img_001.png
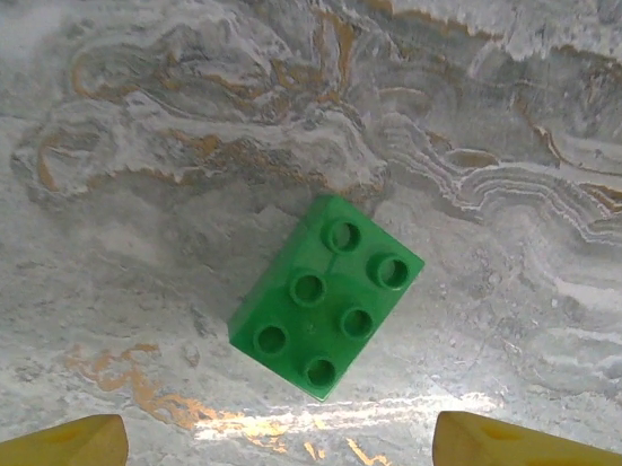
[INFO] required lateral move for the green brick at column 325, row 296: Right.
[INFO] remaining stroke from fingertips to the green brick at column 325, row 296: 33 mm.
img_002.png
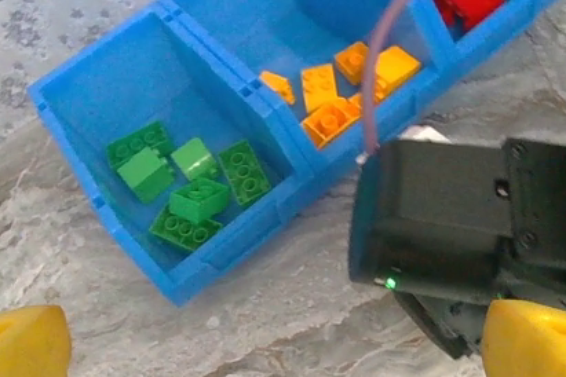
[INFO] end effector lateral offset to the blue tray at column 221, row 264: Left 41 mm.
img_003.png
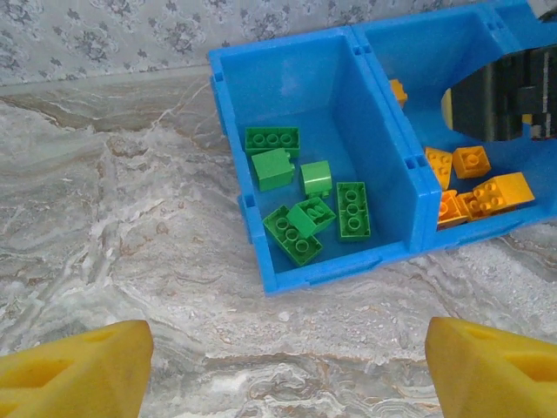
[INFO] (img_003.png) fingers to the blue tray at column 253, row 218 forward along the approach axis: 174 mm.
